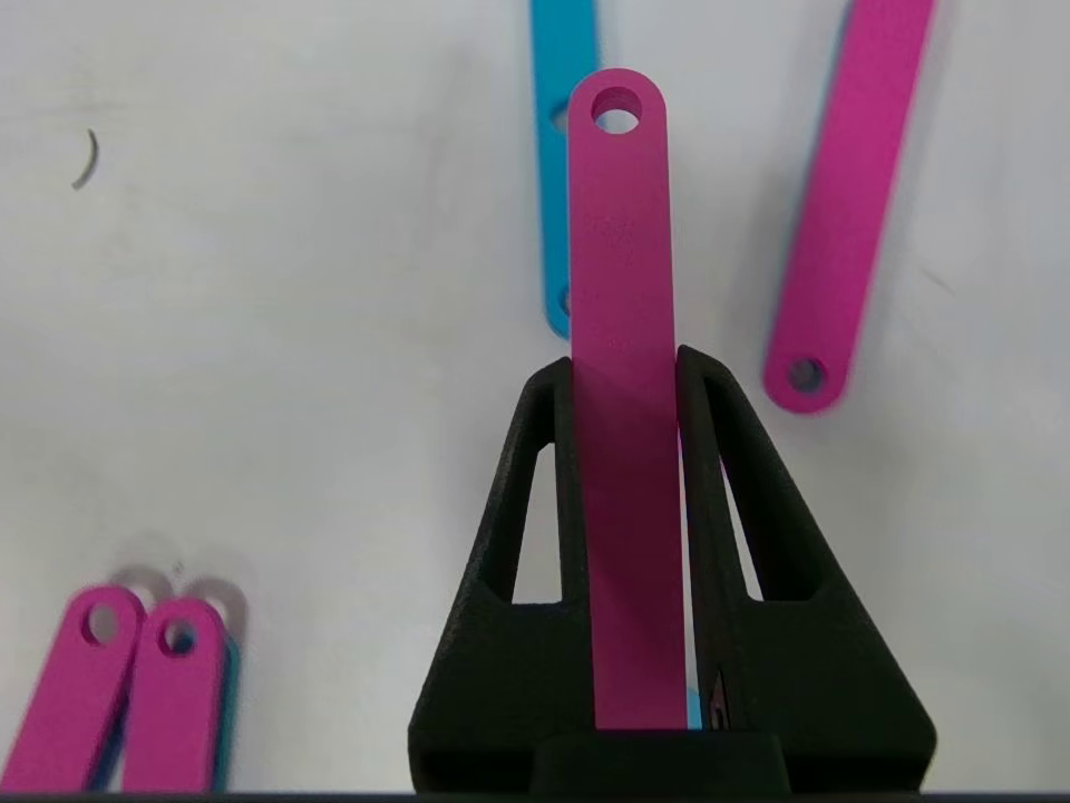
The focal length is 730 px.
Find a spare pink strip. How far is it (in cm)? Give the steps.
Location: (842, 202)
Opposite edges: (804, 193), (888, 212)
Apparent span = √((888 − 804)² + (212 − 193)²) = 86 px
Physical span ≈ 2.1 cm
Depth = focal length × physical span / apparent span = 730 × 2.1 / 86 = 17.8 cm
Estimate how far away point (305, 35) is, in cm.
20.4
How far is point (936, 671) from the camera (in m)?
0.170
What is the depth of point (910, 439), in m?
0.179
